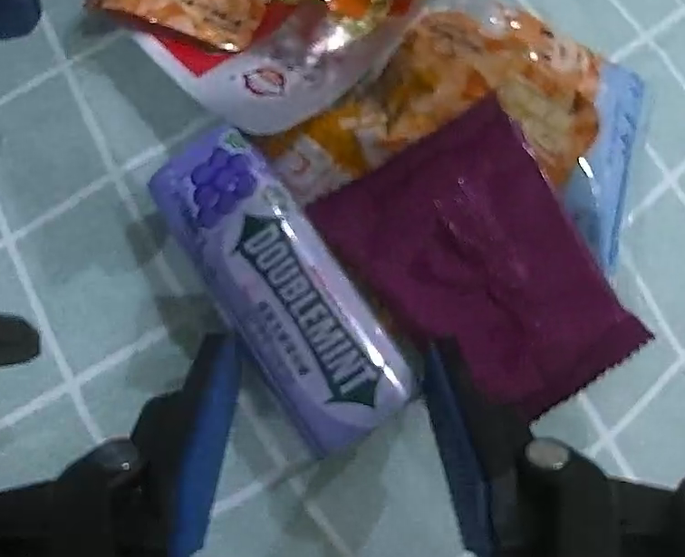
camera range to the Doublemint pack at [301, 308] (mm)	113
